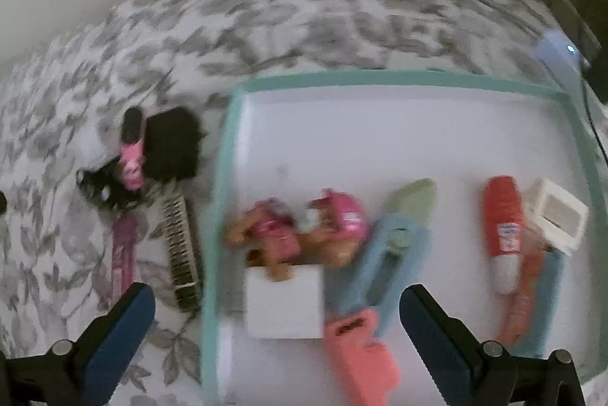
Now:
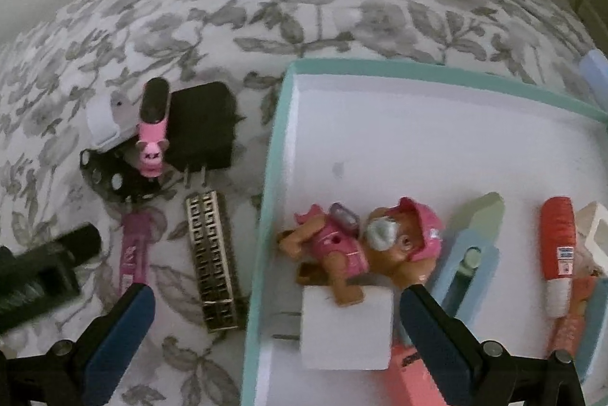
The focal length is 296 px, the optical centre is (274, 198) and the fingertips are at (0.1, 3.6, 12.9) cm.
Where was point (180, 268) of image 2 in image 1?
[160, 262]
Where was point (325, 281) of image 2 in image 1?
[265, 262]
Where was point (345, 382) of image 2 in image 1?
[291, 351]
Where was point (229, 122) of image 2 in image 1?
[193, 139]
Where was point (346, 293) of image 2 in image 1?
[280, 271]
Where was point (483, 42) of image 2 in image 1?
[428, 39]
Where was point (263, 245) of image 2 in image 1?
[214, 237]
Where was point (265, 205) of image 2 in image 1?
[216, 204]
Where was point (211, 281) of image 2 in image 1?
[179, 269]
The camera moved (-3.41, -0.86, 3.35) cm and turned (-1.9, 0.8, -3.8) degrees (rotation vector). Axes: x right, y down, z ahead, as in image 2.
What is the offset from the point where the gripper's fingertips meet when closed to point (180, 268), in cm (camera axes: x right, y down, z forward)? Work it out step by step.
Match in image 1: (160, 262)
Lens distortion: too large to triangulate
Depth ≈ 17.5 cm
Right of the camera ≈ -5.9 cm
Down from the camera ≈ 4.4 cm
From the fingertips = (right, down, depth) - fingertips = (-5.9, 4.4, 17.5) - (0.1, 3.6, 12.9) = (-6.0, 0.8, 4.6) cm
Between the fingers? no
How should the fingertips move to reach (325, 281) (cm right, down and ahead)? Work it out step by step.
Match in image 1: (265, 262)
Lens distortion: small
With the camera's turn undone = (265, 262) rotated by (1.9, -0.8, 3.8) degrees = (257, 251)
Disparity in x = 257 - 325 = -68 px
Pixels from centre = 257 - 274 = -17 px
Depth = (focal length · move right - pixels from centre · move ahead) / disparity = (296 · (-3.41) - (-17) · 3.35) / (-68) = (-1009.36 - (-56.95)) / (-68) = -952.41 / (-68) = 14.0 cm
Right of the camera ≈ 2.5 cm
Down from the camera ≈ 4.1 cm
From the fingertips = (right, down, depth) - fingertips = (2.5, 4.1, 14.0) - (0.1, 3.6, 12.9) = (2.4, 0.5, 1.1) cm
Between the fingers? maybe
